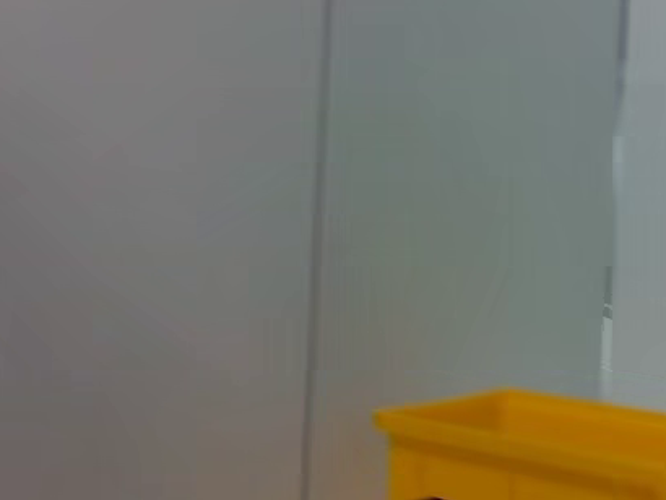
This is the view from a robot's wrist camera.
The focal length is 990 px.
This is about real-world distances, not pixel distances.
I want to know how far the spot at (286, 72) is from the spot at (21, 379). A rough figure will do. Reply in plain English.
That's roughly 23 centimeters.
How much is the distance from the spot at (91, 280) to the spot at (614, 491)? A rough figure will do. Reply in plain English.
Looks like 27 centimeters.
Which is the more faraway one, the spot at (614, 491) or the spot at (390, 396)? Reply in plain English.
The farther one is the spot at (390, 396).
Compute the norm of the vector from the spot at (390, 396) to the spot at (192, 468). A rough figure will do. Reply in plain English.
Approximately 17 centimeters.
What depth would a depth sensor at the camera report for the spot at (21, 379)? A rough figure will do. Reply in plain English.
Maybe 47 centimeters.
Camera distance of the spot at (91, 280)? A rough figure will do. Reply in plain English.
That's 50 centimeters.
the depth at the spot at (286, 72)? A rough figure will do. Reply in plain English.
I'd estimate 58 centimeters.
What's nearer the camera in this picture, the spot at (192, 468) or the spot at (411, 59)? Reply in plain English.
The spot at (192, 468) is in front.
